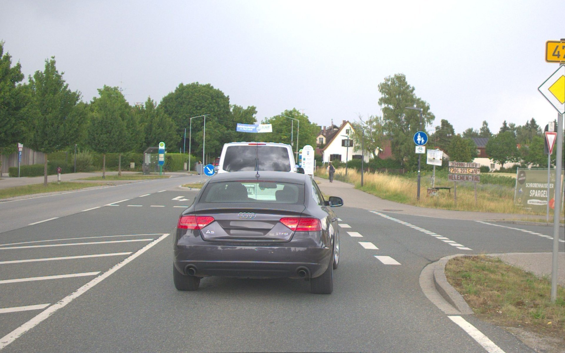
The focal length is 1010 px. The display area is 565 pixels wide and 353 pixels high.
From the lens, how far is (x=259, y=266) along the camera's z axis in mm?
10367

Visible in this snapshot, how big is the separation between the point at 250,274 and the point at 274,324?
111cm

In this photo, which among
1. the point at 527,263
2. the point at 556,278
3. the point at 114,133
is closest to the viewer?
the point at 556,278

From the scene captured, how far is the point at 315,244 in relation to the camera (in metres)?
10.6

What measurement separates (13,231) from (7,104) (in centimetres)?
2691

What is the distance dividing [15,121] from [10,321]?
38485mm

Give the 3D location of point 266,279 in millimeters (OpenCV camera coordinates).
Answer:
(-150, 1101, 10435)

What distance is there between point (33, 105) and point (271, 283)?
3886 centimetres

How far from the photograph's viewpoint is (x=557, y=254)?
2005cm

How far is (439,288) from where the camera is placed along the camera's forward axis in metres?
12.4

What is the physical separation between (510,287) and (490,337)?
3.54 m

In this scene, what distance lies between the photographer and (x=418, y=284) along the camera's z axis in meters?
12.8

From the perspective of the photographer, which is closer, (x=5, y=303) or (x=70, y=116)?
(x=5, y=303)

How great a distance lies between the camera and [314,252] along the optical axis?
10.5 metres

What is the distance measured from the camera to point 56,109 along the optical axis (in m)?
58.8

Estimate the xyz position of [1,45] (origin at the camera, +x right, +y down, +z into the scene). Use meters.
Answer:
(-13.18, -5.97, 47.57)

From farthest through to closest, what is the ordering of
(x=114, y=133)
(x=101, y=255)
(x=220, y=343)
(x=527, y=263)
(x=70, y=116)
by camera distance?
1. (x=114, y=133)
2. (x=70, y=116)
3. (x=527, y=263)
4. (x=101, y=255)
5. (x=220, y=343)

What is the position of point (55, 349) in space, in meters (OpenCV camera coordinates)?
(-1.80, 1.40, 8.06)

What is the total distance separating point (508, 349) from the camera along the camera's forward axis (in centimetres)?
825

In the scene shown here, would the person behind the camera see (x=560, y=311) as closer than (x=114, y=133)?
Yes

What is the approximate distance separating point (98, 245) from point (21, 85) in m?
31.8

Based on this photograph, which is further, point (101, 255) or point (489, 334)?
point (101, 255)

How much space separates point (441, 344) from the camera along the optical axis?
847cm
